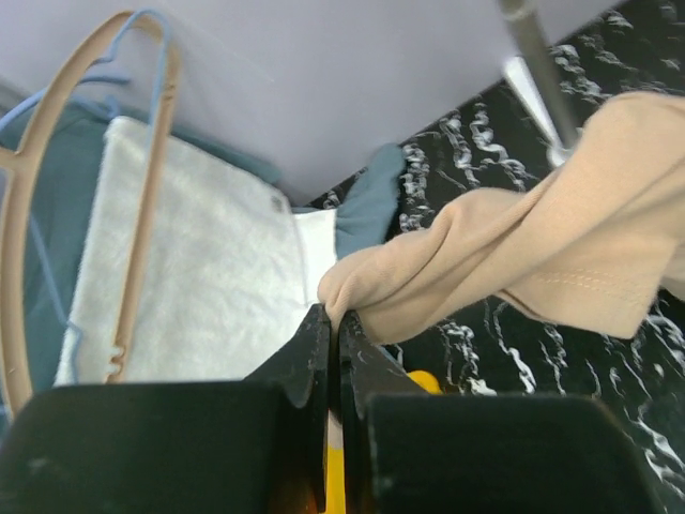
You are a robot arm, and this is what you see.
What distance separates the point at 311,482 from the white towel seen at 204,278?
About 480 mm.
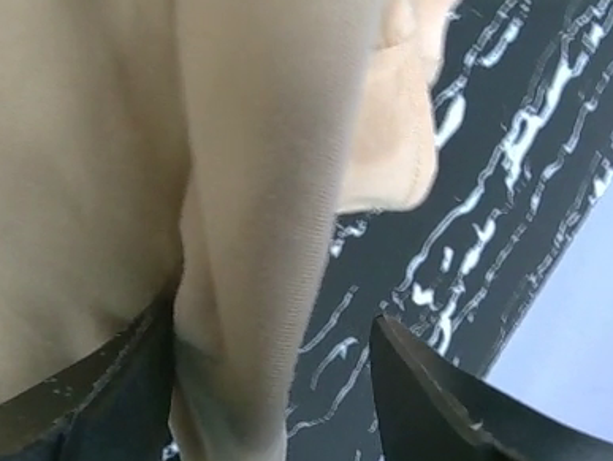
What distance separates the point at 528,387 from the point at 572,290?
About 65 mm.
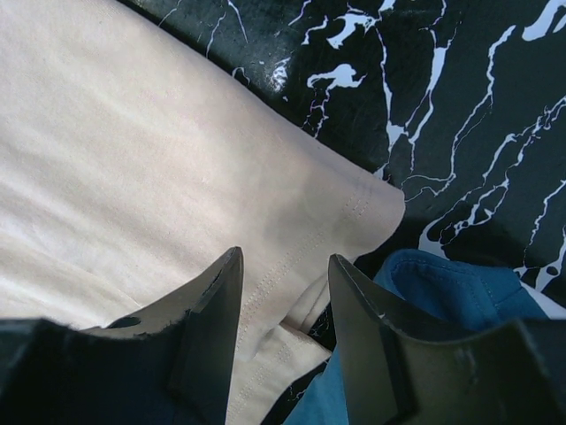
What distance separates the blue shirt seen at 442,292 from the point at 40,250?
About 204 mm.
